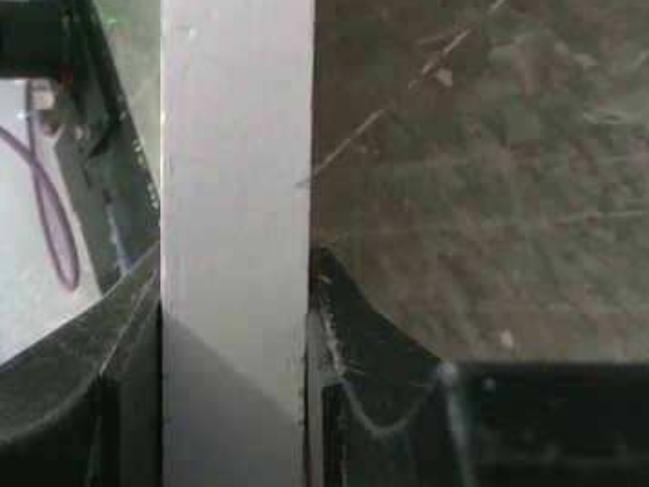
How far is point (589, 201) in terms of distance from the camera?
29.6 cm

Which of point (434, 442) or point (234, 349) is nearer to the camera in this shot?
point (434, 442)

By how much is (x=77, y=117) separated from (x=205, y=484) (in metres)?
0.543

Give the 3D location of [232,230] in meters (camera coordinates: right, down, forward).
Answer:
(-0.013, -0.002, 0.110)

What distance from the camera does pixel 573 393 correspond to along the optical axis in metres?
0.035

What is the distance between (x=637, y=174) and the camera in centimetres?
28.1

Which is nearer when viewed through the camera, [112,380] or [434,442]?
[434,442]

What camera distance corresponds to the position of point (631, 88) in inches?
10.92

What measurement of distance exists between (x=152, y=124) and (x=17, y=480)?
0.504 meters

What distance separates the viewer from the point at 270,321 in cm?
11.4

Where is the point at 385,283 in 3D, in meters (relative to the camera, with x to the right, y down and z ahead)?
(0.028, 0.018, 0.383)

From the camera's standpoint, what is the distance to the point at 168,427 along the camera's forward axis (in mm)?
114

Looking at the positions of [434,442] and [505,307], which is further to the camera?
[505,307]

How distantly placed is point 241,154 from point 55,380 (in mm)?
40

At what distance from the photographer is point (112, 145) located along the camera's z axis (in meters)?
0.582

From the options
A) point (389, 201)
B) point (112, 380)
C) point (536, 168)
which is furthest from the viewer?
point (389, 201)

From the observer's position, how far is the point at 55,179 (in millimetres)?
676

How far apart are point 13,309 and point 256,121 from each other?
0.761 meters

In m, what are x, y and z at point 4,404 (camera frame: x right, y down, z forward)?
(-0.030, 0.015, 0.075)

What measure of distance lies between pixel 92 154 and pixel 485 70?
36.9cm

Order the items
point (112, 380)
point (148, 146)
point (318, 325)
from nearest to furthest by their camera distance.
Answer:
point (112, 380) < point (318, 325) < point (148, 146)

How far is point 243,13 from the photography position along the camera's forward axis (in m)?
0.103

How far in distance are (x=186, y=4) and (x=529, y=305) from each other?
0.815 ft
